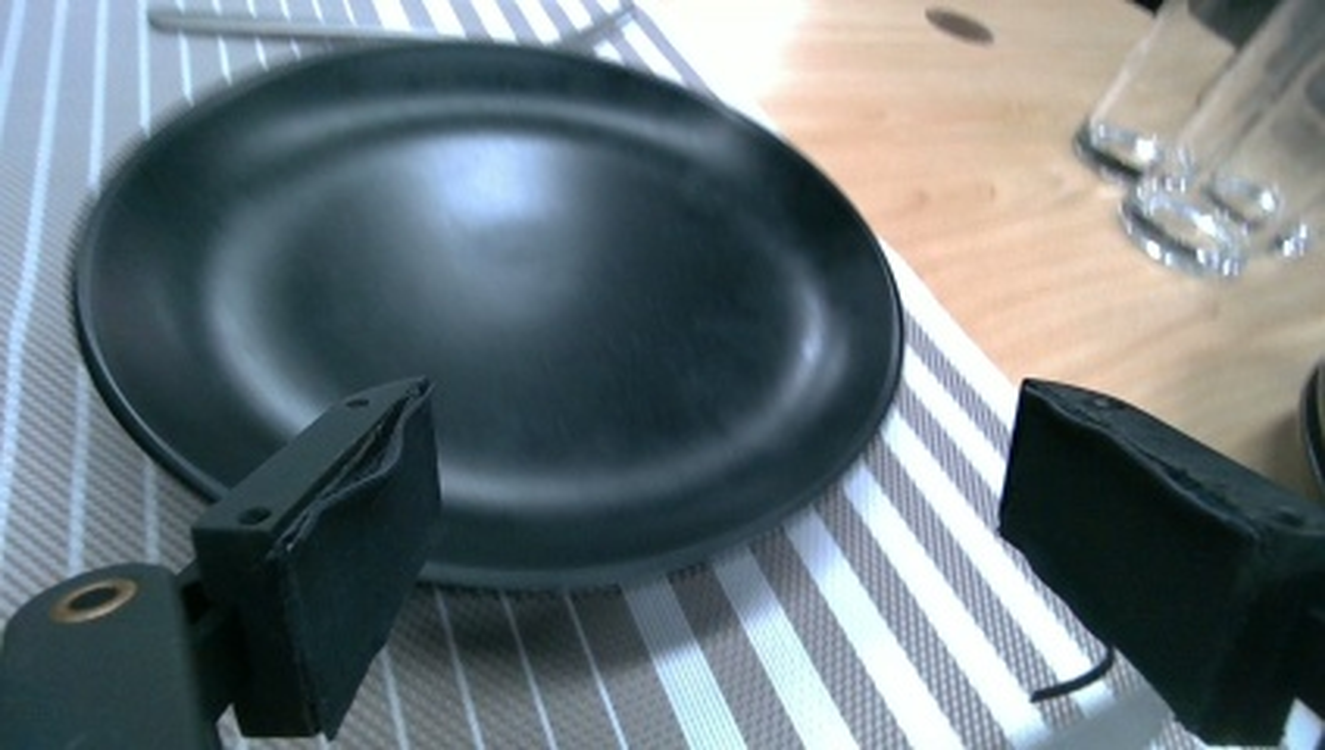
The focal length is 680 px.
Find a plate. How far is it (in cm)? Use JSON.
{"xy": [485, 295], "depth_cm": 19.4}
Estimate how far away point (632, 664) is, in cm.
14.3
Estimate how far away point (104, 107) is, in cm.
22.4
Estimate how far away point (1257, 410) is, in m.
0.245
